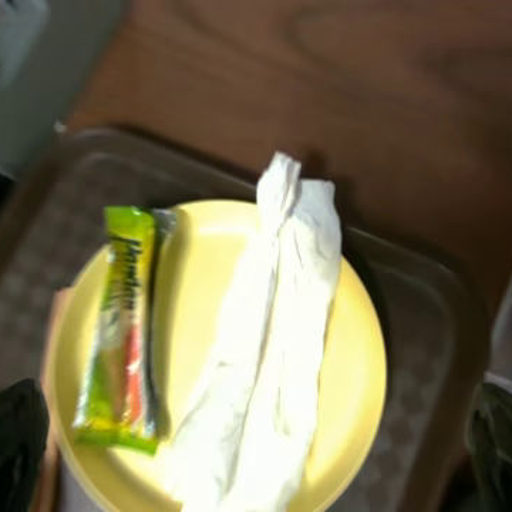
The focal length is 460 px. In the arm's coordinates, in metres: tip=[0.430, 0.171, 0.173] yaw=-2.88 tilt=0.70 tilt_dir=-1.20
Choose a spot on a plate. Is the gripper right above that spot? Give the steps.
Plate: at (118, 474)
Spot straight below the gripper: (278, 396)
Error right in the picture ≈ -0.088 m
Error up in the picture ≈ -0.043 m
Picture right, in the arm's axes = (cos(yaw), sin(yaw)) = (cos(-2.88), sin(-2.88)) = (-0.966, -0.259)
Picture up, in the arm's axes = (-sin(yaw), cos(yaw)) = (0.259, -0.966)
Move = error right × picture right + error up × picture up = -0.088 × (-0.966, -0.259) + (-0.043) × (0.259, -0.966) = (0.074, 0.064) m
New position = tip + move = (0.430, 0.171) + (0.074, 0.064) = (0.504, 0.235) m
Length of the move = √(0.074² + 0.064²) = 0.098 m
Lined up (within 0.02 m)? 0.098 ≥ 0.02, so no
